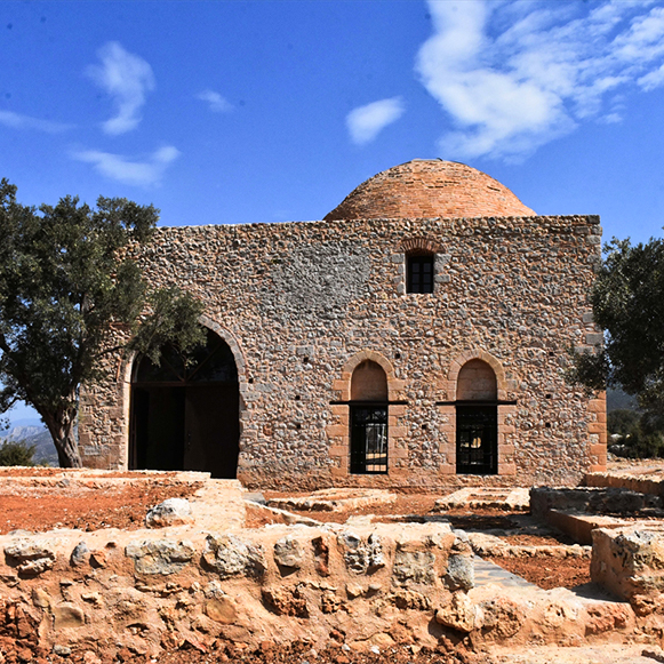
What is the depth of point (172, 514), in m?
5.445
